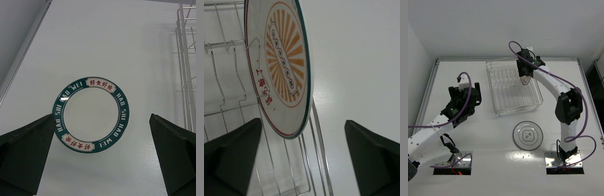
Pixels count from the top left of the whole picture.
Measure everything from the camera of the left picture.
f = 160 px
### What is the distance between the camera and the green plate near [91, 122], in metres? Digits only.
0.378

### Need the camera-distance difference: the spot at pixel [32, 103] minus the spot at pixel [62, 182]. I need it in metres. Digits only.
0.082

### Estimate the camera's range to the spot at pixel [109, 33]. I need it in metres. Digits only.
0.468

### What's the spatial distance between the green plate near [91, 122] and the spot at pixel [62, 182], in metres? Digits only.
0.139

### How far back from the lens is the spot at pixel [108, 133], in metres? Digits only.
0.362

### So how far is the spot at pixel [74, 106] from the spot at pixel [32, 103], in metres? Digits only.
0.113

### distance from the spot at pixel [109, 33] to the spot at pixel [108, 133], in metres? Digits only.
0.290

